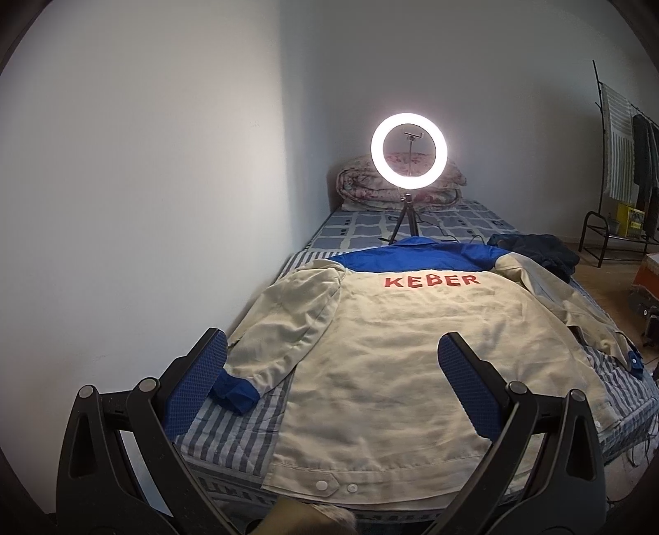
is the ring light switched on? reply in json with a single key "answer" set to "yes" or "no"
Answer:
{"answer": "yes"}
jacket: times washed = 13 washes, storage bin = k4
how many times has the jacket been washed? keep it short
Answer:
13 washes
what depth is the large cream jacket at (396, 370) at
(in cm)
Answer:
That's 39.2 centimetres.
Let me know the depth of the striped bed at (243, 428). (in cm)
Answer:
About 30.0 centimetres.
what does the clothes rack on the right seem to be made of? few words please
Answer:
looks like metal
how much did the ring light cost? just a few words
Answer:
can't tell from the photo
